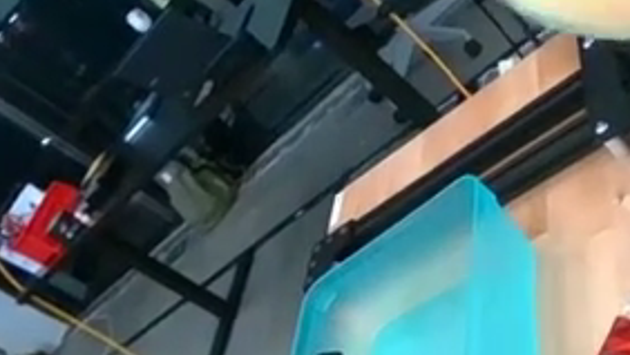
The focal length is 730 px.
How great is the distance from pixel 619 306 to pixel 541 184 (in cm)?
15.1

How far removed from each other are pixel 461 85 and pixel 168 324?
198.1 centimetres

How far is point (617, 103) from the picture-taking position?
18.50 inches

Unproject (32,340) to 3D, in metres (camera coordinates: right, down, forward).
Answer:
(-1.722, 1.011, 4.572)

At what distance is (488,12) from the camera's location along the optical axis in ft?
9.267

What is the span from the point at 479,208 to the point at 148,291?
4.006 metres

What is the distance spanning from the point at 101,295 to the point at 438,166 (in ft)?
14.895

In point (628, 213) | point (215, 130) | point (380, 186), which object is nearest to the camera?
point (628, 213)

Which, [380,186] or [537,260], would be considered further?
[380,186]

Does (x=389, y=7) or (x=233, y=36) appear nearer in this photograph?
(x=233, y=36)

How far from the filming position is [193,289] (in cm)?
311.5

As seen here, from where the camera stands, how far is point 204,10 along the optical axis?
3.661m

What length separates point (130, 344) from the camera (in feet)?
12.955

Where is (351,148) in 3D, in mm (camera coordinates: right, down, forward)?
(168, -121, 3223)

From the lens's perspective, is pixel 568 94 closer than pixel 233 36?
Yes

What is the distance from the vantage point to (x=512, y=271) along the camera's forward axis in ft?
1.452

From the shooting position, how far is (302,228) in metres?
3.116

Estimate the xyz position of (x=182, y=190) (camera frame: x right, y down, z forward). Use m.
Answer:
(-0.698, 0.083, 3.997)

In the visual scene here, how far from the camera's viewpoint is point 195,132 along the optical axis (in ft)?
6.954

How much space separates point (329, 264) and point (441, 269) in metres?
0.165

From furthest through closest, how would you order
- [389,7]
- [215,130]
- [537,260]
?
1. [215,130]
2. [389,7]
3. [537,260]

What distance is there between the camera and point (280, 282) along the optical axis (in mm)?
2948

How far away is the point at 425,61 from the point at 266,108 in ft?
4.073
